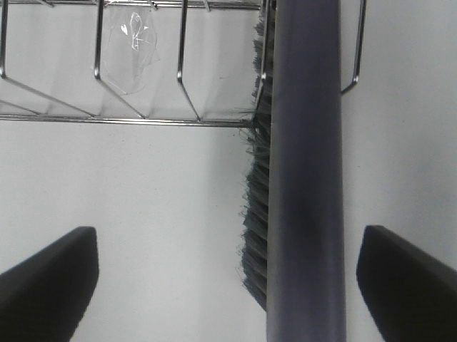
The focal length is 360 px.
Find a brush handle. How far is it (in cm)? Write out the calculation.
Location: (305, 291)
Edge pixels: (270, 171), (341, 171)
Span in pixels = 341 - 270 = 71 px
Actual span ≈ 3.1 cm
Distance = focal length × actual span / span in pixels = 360 × 3.1 / 71 = 15.7 cm
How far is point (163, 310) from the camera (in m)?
0.260
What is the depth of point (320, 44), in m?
0.159
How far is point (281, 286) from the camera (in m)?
0.151
